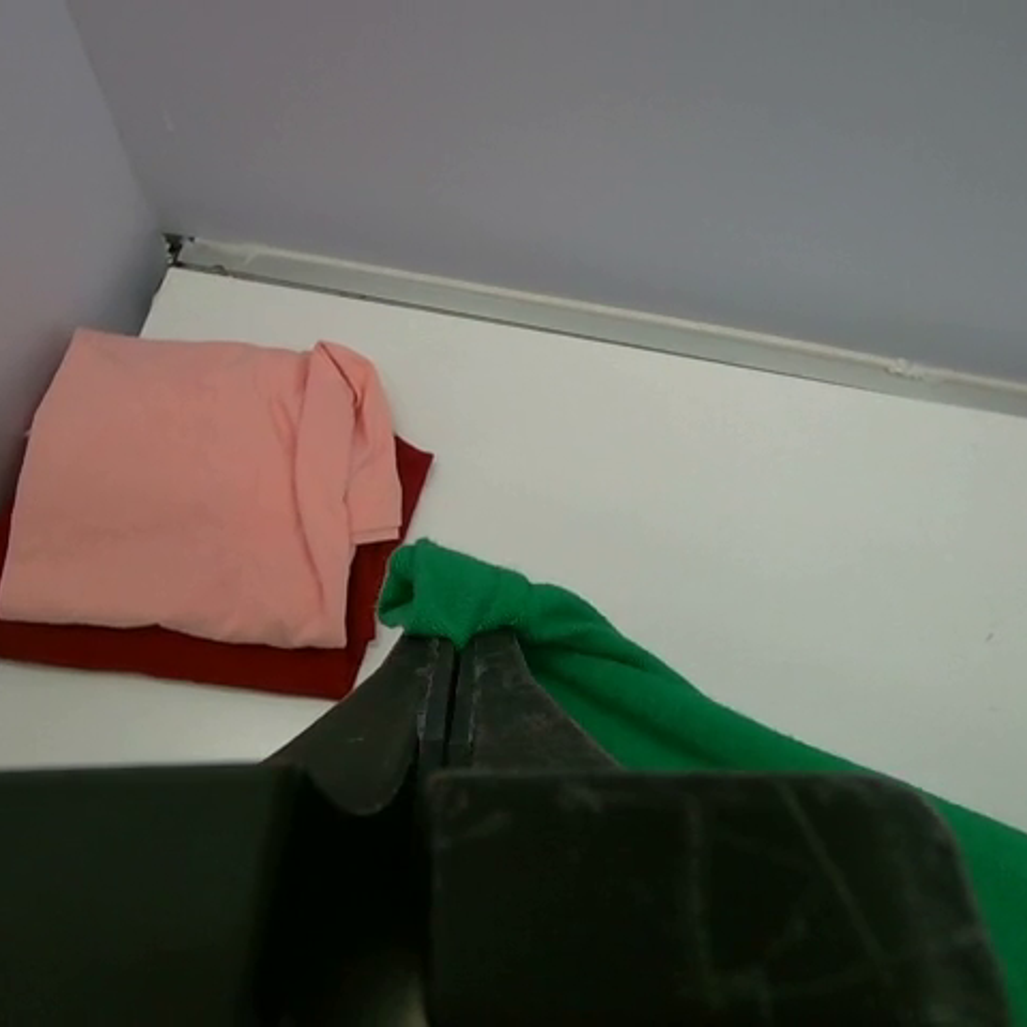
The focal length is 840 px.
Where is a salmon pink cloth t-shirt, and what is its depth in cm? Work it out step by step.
Location: (206, 482)
Endpoints: (22, 466), (399, 504)
Size in pixels = sqrt((399 - 22)**2 + (504 - 466)**2) = 379 px
Real size ~ 23.1 cm
Depth = focal length * real size / size in pixels = 840 * 23.1 / 379 = 51.2 cm
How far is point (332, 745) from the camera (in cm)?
8.5
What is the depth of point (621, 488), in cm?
60.3
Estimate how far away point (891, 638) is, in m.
0.566
